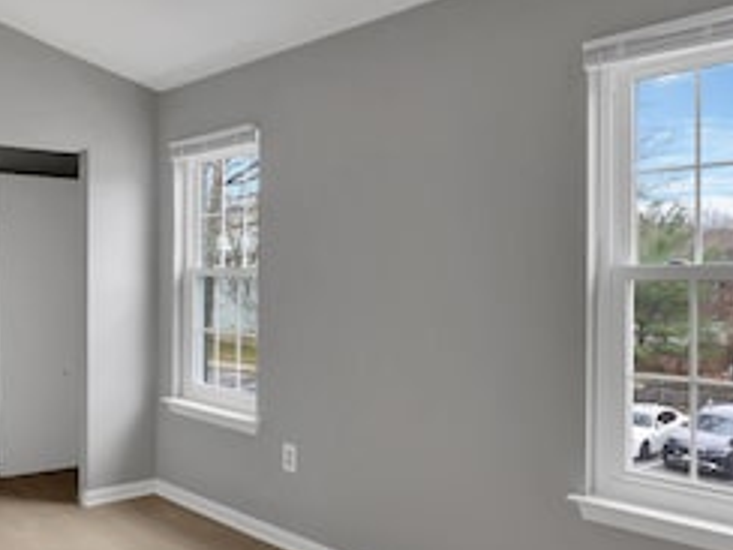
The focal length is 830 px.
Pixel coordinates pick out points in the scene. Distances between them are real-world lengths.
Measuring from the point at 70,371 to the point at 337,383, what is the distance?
97.8 inches

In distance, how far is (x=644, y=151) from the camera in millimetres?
2885

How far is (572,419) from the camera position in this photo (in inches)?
116

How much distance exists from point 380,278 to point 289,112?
99 cm

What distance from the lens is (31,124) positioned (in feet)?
14.0

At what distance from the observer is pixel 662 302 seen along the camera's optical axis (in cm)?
284

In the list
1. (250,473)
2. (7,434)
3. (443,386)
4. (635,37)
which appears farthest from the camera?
(7,434)

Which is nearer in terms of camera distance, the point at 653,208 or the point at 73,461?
the point at 653,208

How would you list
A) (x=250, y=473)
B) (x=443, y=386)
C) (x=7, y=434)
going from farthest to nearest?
(x=7, y=434)
(x=250, y=473)
(x=443, y=386)

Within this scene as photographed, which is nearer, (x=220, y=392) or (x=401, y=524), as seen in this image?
(x=401, y=524)

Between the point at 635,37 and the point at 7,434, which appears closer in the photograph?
the point at 635,37

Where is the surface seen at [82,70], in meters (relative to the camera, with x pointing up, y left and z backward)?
(1.15, 1.62, -4.48)

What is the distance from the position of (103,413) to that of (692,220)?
128 inches

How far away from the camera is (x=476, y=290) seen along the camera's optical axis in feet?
10.6

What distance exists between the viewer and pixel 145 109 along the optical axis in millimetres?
4822

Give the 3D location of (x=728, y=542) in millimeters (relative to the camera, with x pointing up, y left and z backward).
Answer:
(-756, -989, -2565)

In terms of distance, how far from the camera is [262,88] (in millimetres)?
4146

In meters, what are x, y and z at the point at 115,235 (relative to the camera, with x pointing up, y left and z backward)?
(0.23, 1.49, -4.67)

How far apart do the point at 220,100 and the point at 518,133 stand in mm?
1912

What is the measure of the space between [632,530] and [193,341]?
2.74 metres

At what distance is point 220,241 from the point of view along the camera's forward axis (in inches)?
181

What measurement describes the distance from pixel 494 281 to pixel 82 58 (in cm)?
272

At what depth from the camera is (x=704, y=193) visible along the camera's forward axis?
2748 millimetres
